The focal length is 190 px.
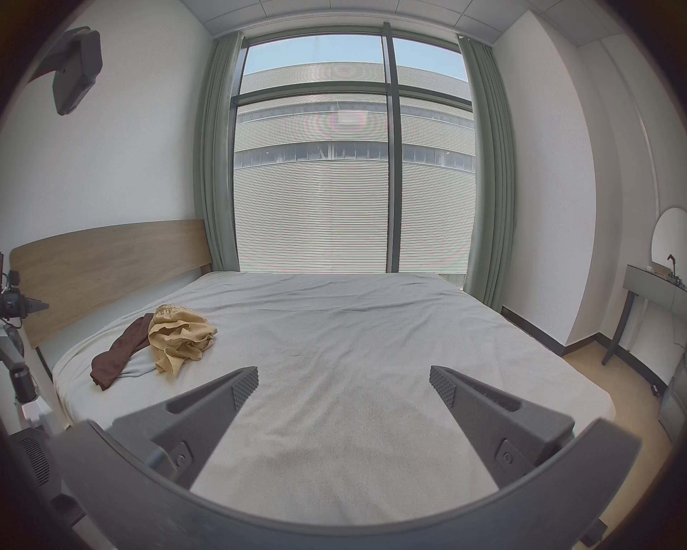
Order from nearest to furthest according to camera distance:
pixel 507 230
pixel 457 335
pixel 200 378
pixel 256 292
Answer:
pixel 200 378 < pixel 457 335 < pixel 256 292 < pixel 507 230

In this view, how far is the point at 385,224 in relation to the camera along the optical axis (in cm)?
154.0

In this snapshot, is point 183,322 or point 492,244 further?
point 492,244

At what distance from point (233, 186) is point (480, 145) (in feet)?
7.12

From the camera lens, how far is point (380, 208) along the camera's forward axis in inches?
59.24

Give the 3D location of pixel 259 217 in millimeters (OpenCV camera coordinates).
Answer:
(-724, -506, 1487)

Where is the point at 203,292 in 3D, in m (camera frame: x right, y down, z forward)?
(-0.874, 0.104, 0.999)

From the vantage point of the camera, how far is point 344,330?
0.68m

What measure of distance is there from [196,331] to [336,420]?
0.50 m

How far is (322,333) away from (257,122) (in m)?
1.83

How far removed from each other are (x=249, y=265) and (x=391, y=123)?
173.3cm

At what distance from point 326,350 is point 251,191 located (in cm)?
150.0

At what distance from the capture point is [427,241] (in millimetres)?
1467

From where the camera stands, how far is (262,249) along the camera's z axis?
1.55 metres

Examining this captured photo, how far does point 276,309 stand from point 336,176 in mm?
1164

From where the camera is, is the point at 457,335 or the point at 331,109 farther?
the point at 331,109

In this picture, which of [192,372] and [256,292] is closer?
[192,372]

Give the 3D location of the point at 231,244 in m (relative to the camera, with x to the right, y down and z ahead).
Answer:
(-0.956, -0.265, 1.438)

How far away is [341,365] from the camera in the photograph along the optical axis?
0.50m

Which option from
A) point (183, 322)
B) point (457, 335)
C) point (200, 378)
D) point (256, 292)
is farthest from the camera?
point (256, 292)

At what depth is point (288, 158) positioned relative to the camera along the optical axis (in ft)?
4.49

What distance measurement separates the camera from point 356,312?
825mm

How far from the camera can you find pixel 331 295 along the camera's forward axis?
101.3 centimetres
